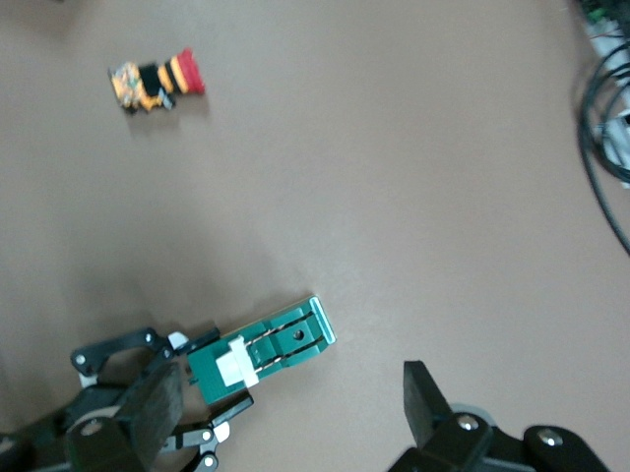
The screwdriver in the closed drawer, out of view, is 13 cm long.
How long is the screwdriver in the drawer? The screwdriver in the drawer is 13 cm long.
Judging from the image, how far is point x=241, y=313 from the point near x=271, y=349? roughly 4.9 cm
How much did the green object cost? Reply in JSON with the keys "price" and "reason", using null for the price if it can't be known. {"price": null, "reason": "I can't tell the price from the photo."}
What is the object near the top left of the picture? It is a small toy-like object with yellow and black stripes and a red end.
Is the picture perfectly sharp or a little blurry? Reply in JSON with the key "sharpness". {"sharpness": "a little blurry"}
